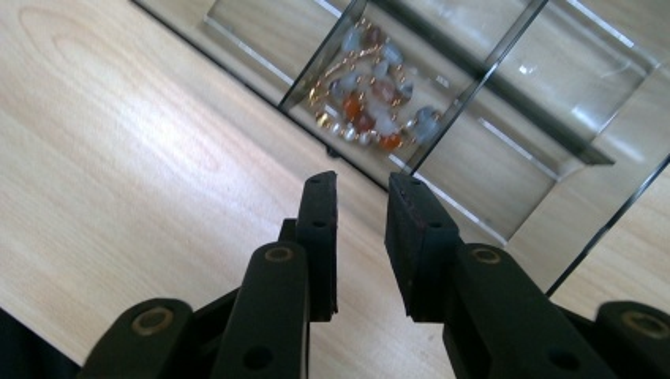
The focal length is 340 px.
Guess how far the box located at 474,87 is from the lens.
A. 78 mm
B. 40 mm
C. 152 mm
C
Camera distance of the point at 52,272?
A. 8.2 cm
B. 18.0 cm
B
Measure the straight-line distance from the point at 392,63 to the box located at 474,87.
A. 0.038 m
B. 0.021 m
A
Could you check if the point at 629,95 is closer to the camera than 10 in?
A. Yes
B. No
A
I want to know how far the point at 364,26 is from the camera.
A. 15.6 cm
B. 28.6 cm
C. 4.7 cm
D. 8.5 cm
A
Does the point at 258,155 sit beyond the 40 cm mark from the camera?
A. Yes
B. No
B
